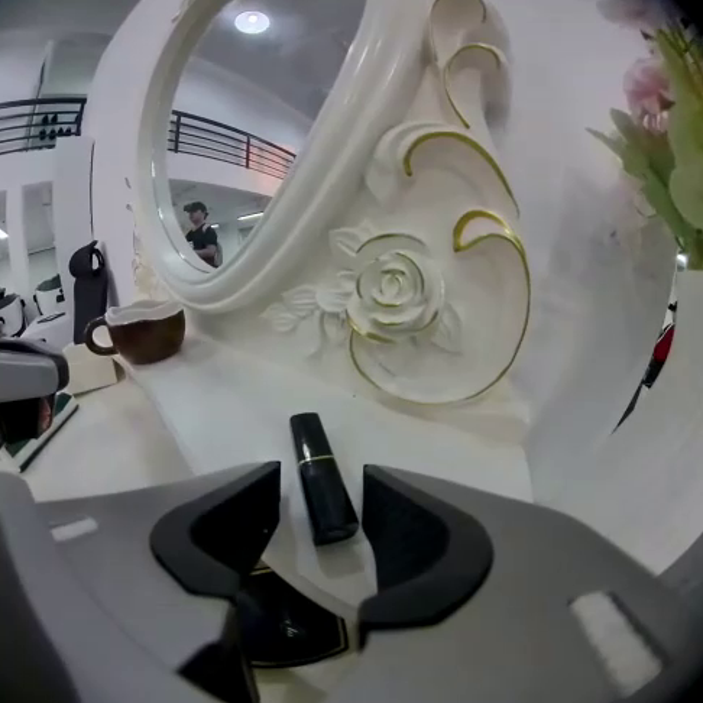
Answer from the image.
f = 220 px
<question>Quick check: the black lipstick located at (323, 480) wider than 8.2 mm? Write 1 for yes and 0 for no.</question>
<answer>1</answer>
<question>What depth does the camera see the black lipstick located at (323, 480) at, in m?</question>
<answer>The camera is 0.10 m from the black lipstick located at (323, 480).</answer>
